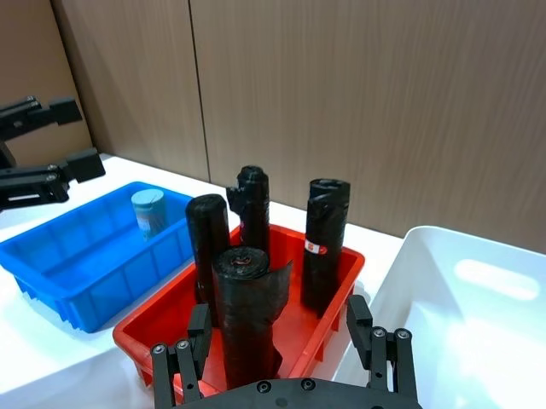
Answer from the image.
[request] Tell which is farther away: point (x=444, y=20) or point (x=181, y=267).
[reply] Point (x=181, y=267), I'd say.
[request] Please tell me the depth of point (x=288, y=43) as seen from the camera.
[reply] About 51.8 centimetres.
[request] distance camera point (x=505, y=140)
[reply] Approximately 42.4 centimetres.
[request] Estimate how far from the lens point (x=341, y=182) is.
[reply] 37.6 centimetres from the camera.
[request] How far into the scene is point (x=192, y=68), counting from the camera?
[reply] I'd estimate 63.5 centimetres.
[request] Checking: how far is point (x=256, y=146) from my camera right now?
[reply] That's 63.7 centimetres.
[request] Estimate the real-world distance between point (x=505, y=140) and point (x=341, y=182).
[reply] Around 23.2 centimetres.
